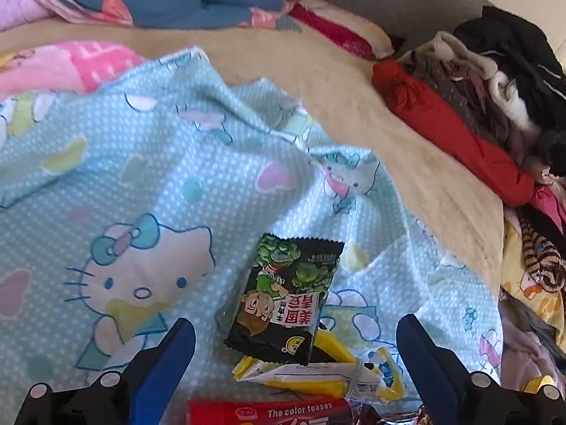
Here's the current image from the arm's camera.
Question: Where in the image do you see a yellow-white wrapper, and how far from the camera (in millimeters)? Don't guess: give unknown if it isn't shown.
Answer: [315, 372], 157 mm

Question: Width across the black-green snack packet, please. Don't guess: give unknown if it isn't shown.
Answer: Approximately 44 mm.

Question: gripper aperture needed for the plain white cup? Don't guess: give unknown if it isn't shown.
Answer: unknown

